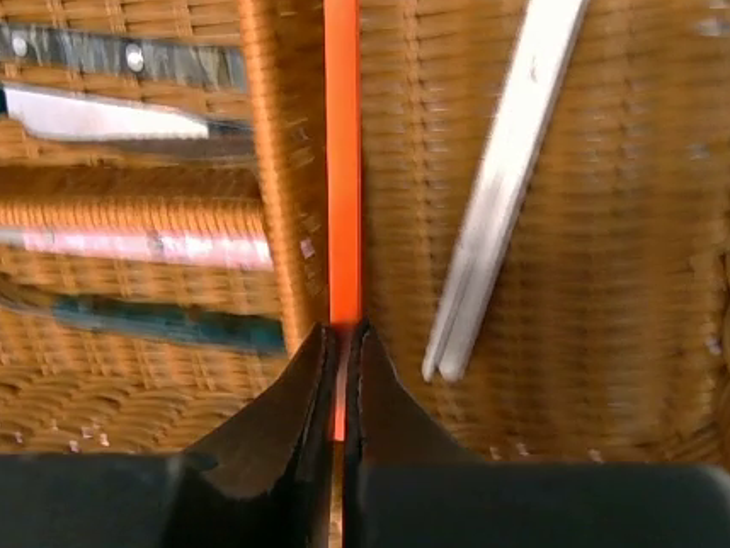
[INFO] camera-to-pixel column 431, row 266 distance: 0.210 m
[INFO] pixel column 307, row 312 depth from viewpoint: 0.171 m
[INFO] pixel column 82, row 336 z-depth: 0.273 m
[INFO] dist pixel column 307, row 312 to pixel column 426, row 376: 0.068 m
